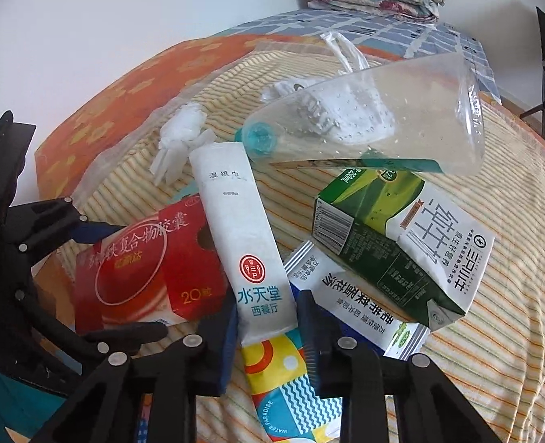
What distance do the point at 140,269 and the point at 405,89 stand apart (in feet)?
0.581

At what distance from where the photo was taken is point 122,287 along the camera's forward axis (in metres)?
0.142

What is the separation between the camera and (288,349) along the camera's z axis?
4.07 inches

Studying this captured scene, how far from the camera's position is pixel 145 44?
1.997ft

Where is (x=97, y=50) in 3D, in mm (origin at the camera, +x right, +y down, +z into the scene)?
(-535, -539, 493)

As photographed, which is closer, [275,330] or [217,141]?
[275,330]

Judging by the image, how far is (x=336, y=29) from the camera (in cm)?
60.4

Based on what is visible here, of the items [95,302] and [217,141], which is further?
[217,141]

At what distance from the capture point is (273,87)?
18.6cm

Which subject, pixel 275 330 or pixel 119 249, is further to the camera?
pixel 119 249

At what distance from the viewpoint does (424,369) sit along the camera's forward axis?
58 millimetres

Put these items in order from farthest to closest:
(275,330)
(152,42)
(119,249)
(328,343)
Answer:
1. (152,42)
2. (119,249)
3. (275,330)
4. (328,343)

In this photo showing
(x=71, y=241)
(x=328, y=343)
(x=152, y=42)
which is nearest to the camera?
(x=328, y=343)

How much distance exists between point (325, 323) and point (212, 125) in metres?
0.239

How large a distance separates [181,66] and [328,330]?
59.8 cm

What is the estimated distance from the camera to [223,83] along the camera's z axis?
31.5 centimetres

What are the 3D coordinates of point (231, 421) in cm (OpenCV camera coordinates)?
(-2.4, 11.8, 11.2)

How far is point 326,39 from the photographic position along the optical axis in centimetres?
18.1

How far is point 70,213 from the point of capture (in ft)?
0.502

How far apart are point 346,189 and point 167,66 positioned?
60.7 centimetres

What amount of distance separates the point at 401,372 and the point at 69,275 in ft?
0.906

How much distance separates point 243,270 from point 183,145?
153mm

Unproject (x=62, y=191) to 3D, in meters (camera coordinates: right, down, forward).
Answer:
(-0.319, -0.049, 0.279)
